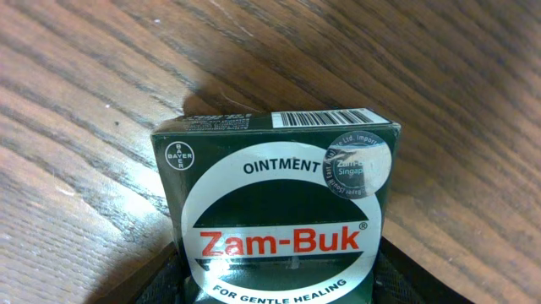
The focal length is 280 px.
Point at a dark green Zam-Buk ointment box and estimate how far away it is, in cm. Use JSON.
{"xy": [275, 177], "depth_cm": 6.7}
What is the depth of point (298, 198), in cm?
6.9
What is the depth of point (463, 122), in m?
0.097
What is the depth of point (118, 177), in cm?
9.9
